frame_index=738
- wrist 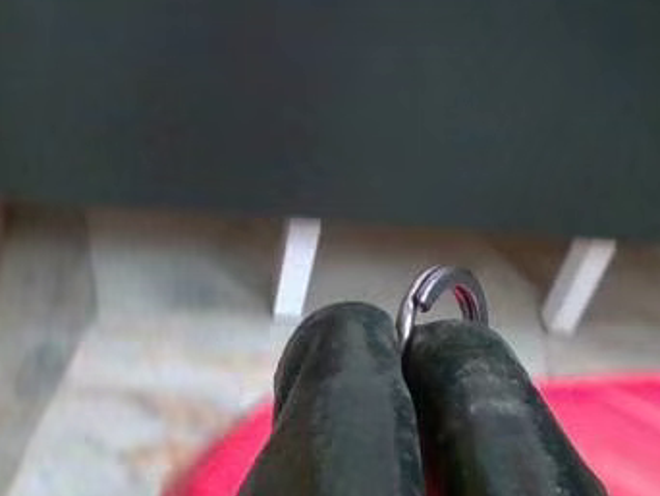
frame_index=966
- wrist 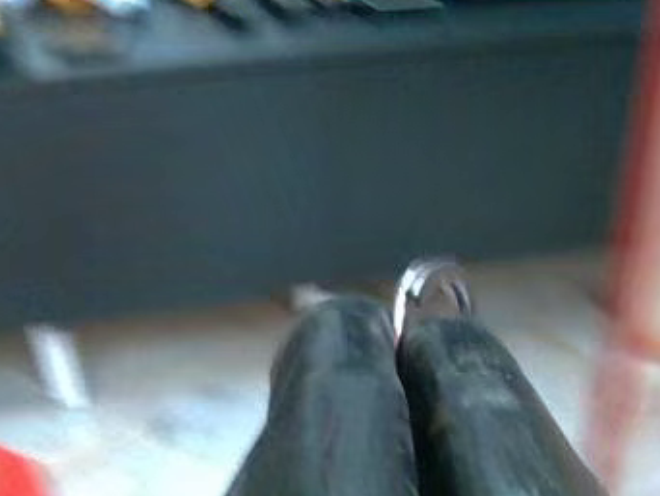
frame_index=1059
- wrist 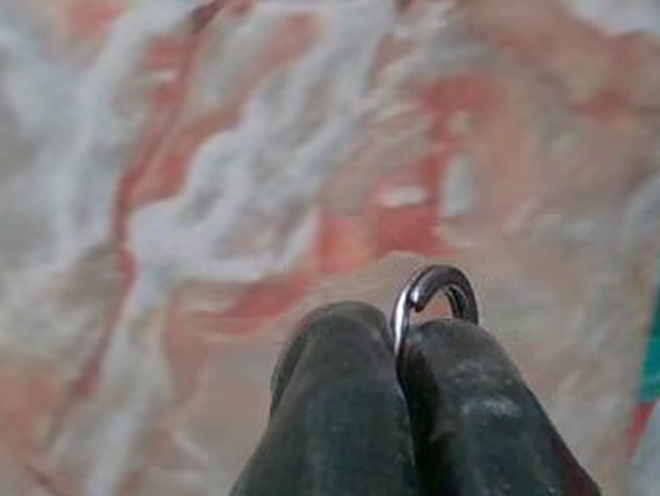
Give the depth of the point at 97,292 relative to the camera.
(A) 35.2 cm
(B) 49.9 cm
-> A
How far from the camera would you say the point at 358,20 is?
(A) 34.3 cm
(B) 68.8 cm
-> A
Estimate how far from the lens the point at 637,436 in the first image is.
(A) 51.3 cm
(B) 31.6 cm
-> B
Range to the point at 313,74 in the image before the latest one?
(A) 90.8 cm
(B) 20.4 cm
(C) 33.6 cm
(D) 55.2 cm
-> A
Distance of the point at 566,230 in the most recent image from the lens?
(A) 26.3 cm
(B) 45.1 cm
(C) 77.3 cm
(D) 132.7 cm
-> B
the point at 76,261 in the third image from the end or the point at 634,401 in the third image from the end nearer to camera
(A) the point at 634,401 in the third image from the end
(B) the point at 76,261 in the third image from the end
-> A
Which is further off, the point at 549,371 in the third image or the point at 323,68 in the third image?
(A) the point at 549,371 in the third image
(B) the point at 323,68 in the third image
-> A
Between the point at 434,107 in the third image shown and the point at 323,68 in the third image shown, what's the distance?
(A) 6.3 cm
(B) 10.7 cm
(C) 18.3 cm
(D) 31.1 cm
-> A
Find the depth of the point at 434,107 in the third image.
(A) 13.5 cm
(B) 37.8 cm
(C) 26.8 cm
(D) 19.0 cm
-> B
